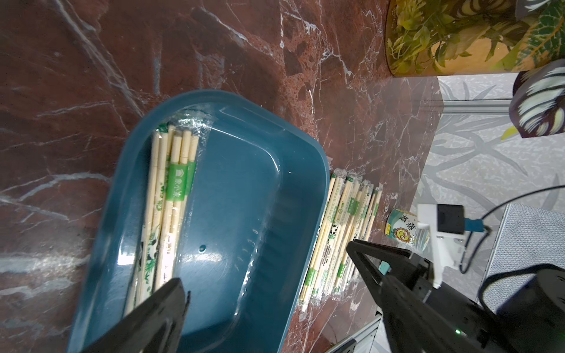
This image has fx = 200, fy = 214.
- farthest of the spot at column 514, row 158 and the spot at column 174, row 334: spot at column 514, row 158
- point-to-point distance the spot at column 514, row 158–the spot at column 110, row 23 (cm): 88.8
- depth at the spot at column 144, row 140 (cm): 8.9
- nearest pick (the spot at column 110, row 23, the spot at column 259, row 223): spot at column 110, row 23
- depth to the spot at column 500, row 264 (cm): 48.8
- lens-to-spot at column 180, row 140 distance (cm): 15.4
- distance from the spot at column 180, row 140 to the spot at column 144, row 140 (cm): 6.8
